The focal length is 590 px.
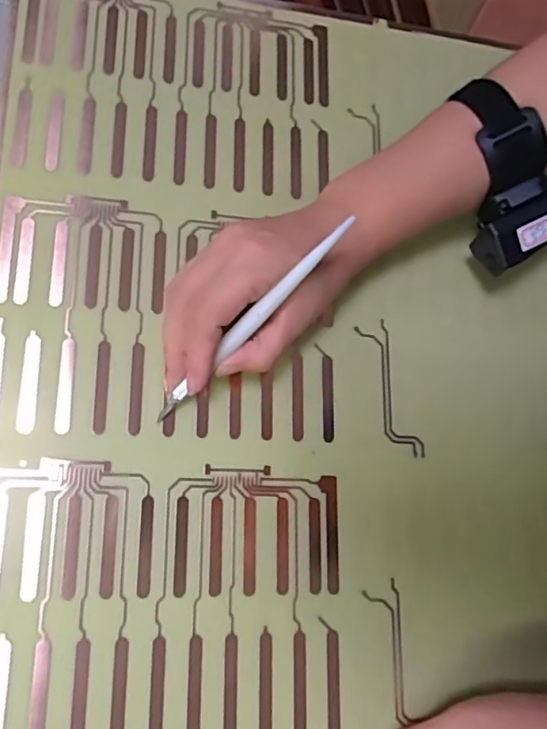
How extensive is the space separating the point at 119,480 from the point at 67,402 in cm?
5.2

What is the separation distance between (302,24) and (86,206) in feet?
0.69

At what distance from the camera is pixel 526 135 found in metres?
0.34

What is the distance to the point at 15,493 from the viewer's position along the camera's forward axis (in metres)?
0.31

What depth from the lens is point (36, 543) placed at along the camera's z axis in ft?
0.99

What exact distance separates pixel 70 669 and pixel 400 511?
0.20 m

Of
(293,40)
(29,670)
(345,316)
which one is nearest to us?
(29,670)

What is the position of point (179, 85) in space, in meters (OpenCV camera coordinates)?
(-0.062, -0.182, 0.390)

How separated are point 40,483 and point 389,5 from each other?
0.56 meters

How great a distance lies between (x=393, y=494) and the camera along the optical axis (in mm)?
356

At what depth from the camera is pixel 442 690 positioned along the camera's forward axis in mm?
335

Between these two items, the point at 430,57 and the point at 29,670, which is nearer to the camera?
the point at 29,670

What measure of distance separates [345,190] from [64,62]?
0.20 meters

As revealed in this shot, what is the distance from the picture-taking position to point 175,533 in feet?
1.05

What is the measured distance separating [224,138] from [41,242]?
0.14 metres

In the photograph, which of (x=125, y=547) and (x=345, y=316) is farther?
(x=345, y=316)

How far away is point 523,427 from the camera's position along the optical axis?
392 mm

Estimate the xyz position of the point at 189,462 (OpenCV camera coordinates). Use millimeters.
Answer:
(-48, 56, 332)

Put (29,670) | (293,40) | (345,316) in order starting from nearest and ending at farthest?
1. (29,670)
2. (345,316)
3. (293,40)

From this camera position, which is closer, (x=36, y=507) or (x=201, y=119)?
(x=36, y=507)

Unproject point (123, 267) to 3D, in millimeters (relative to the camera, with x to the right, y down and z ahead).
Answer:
(-90, -58, 352)

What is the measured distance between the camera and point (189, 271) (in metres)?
0.32

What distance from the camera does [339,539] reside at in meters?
0.34
